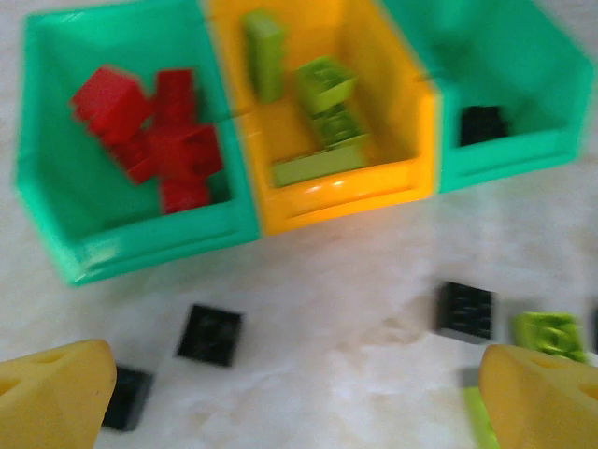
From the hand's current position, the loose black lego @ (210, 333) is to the left.
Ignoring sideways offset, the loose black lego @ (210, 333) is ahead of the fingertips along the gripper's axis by 95 millimeters.
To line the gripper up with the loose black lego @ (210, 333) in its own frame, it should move 49 millimeters left and 77 millimeters down.
